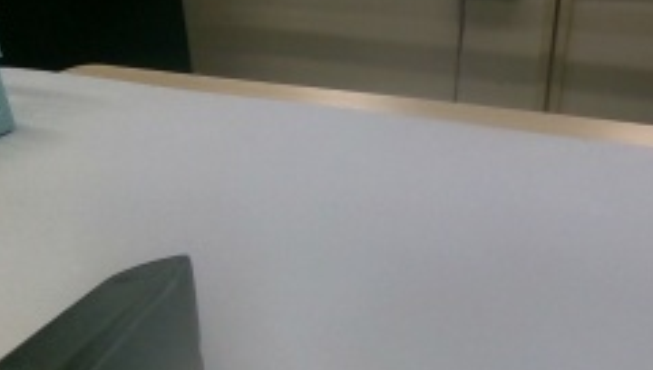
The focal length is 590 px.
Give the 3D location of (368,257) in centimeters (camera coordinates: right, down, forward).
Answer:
(2.3, 3.8, 31.2)

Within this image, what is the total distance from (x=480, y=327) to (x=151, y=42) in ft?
4.274

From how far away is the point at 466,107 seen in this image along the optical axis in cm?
56.3

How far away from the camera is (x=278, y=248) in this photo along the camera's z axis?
326mm

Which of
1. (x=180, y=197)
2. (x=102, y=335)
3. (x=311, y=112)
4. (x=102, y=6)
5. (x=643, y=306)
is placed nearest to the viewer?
(x=102, y=335)

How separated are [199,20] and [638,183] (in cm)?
158.2

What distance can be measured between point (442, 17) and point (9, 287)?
1355mm

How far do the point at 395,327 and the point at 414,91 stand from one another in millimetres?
1406

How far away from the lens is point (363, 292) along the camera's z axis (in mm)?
285

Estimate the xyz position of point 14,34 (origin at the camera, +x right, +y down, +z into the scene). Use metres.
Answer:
(-0.541, -0.262, 1.163)

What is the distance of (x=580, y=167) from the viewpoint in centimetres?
38.8

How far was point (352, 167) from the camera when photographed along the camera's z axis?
413 millimetres

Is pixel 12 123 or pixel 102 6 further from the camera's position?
pixel 102 6

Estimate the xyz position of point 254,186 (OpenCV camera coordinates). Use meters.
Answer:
(-0.045, 0.002, 0.397)

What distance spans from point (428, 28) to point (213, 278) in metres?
1.338

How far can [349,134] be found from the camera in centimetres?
46.5

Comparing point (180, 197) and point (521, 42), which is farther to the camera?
point (521, 42)

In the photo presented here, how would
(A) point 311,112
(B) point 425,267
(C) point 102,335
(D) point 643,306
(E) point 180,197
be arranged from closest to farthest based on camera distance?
(C) point 102,335, (D) point 643,306, (B) point 425,267, (E) point 180,197, (A) point 311,112

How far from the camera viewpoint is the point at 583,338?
0.241 meters

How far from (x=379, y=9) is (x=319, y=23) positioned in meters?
0.173

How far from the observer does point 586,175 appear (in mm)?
377

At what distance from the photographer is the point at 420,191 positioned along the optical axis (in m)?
0.373

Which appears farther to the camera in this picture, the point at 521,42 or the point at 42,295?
the point at 521,42
